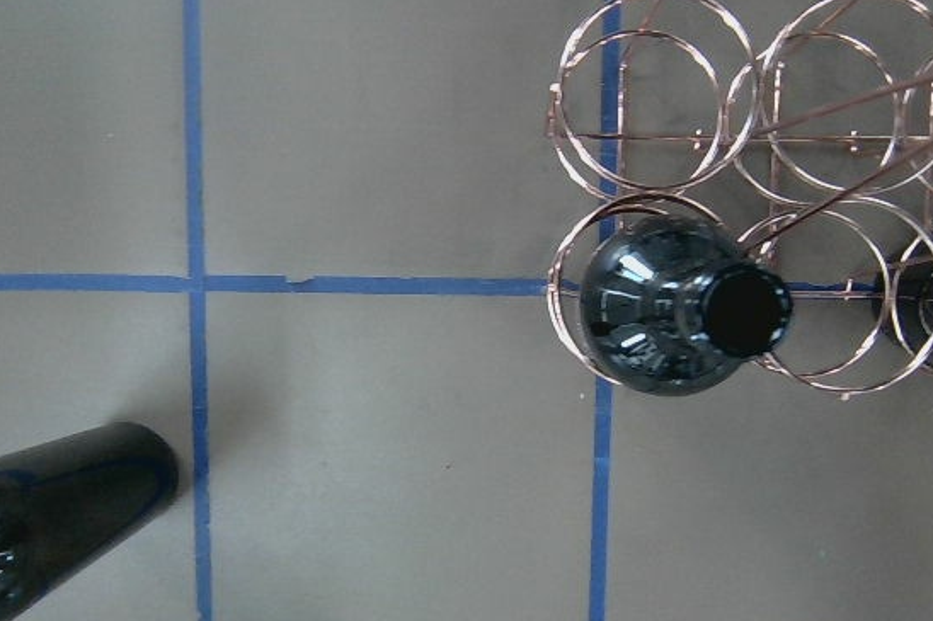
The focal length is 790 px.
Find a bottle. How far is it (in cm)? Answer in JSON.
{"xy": [26, 516], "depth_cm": 33.9}
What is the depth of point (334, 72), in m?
0.455
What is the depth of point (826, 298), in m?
0.455
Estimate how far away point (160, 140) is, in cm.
46.3
